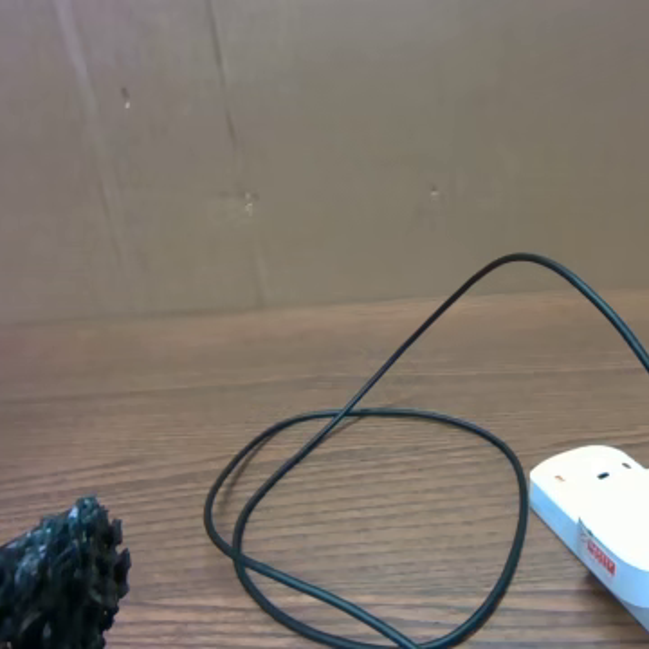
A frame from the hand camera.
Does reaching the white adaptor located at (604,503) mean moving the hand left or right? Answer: Measured against the claw, the white adaptor located at (604,503) lies right.
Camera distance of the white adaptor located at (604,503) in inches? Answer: The depth at the white adaptor located at (604,503) is 10.5 inches.
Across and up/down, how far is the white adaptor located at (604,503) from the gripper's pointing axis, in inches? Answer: To line the gripper up with the white adaptor located at (604,503) in its own frame, it should move 3.4 inches to the right and 4.5 inches down.
